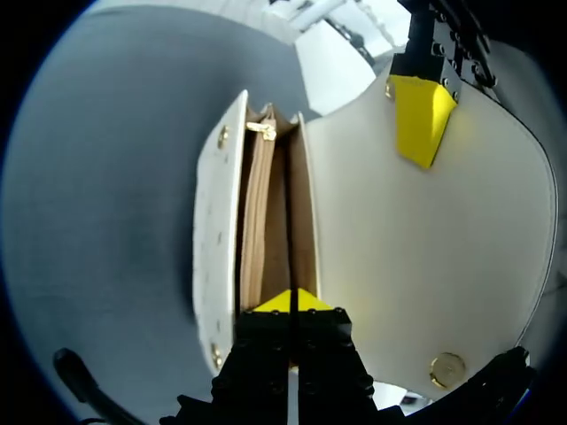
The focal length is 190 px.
<question>Work out how far point x=185, y=355 is from the camera's viewpoint.</question>
<answer>I'd estimate 6.2 in.</answer>
<question>what is distance of point x=282, y=89 to the camera</question>
<answer>Somewhere near 13.8 in.</answer>
<question>What is the depth value of point x=185, y=327?</question>
<answer>It's roughly 6.7 in from the lens.</answer>
<question>the depth at point x=292, y=102?</question>
<answer>Looks like 14.4 in.</answer>
<question>What's the straight distance from point x=185, y=327 over to point x=185, y=355?</question>
<answer>Estimated: 1.6 in.</answer>
<question>Determine the distance from point x=184, y=140 to point x=317, y=65.</question>
<answer>Around 16.6 in, point to point.</answer>
<question>How far away from the viewer does point x=317, y=65 sit?</question>
<answer>15.0 in from the camera.</answer>
<question>Tell which is farther away: point x=169, y=322 or point x=184, y=140.</question>
<answer>That's point x=184, y=140.</answer>
